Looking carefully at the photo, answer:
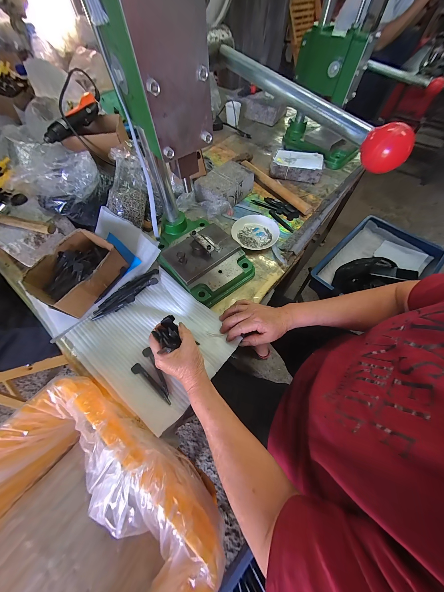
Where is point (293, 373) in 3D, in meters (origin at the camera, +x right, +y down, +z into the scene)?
(0.168, 0.181, 0.463)

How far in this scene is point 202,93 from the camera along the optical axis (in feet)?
0.698

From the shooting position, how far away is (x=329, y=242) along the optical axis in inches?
45.54

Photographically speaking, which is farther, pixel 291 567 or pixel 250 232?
pixel 250 232

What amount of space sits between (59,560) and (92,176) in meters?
0.735

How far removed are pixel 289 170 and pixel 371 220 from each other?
1.324ft

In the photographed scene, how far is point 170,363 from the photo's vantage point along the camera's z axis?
0.967 ft

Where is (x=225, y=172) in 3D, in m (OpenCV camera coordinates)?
(0.008, -0.343, 0.546)

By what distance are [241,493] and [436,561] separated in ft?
0.570

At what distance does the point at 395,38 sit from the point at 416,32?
0.804 ft

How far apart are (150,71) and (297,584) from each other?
1.484 feet

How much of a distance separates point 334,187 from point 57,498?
39.15 inches

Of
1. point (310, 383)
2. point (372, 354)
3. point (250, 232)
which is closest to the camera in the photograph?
point (372, 354)

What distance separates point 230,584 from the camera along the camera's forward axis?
34.5 cm

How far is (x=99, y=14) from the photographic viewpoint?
178mm

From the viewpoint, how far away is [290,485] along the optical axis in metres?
0.239

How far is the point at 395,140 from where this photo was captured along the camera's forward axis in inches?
6.19

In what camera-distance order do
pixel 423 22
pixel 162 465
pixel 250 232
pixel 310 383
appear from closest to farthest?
pixel 162 465
pixel 310 383
pixel 250 232
pixel 423 22

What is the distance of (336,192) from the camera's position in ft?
1.856

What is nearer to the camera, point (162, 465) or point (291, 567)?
point (291, 567)

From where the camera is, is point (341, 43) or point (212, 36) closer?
point (212, 36)

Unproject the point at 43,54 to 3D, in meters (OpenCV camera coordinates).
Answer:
(-0.644, -0.874, 0.714)

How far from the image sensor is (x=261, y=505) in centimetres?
21.8
